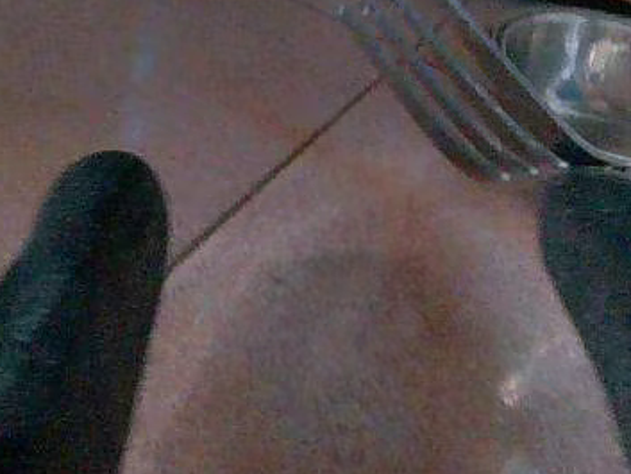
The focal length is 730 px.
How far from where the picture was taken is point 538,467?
0.126 meters

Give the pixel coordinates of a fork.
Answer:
(460,84)

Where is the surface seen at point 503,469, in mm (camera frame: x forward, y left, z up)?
(124, -32, -39)

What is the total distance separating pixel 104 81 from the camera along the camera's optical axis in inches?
6.85

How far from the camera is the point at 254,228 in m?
0.150

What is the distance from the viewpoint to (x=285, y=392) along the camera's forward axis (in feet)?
0.401

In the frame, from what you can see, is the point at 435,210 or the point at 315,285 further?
the point at 435,210

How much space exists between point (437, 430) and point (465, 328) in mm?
28

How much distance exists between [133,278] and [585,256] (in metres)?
0.057

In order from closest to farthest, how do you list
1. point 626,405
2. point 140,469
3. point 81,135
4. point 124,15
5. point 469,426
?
point 626,405 < point 140,469 < point 469,426 < point 81,135 < point 124,15

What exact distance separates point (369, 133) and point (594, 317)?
11.1cm

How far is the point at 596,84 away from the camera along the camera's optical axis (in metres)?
0.224

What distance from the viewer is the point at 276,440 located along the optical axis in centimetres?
11.5

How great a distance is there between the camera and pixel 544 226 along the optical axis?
10.4cm

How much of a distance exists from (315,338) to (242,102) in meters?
0.077

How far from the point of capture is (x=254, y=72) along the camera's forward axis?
0.650 ft

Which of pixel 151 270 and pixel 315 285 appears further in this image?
pixel 315 285

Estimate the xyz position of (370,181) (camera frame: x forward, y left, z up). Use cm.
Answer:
(17.5, -1.4, 1.4)
